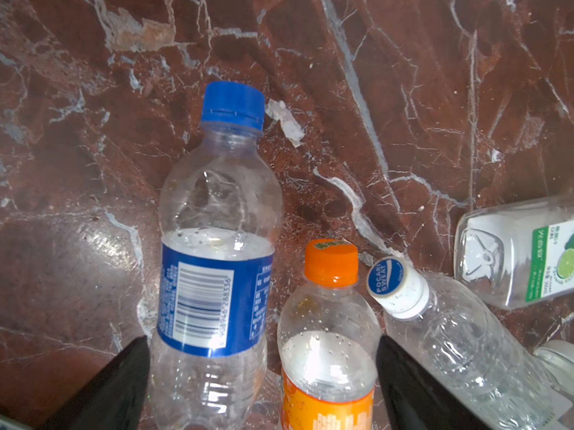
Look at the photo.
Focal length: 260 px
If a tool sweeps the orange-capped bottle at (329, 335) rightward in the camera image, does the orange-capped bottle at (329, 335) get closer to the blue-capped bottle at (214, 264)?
no
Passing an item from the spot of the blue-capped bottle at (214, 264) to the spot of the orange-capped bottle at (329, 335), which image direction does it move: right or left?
right
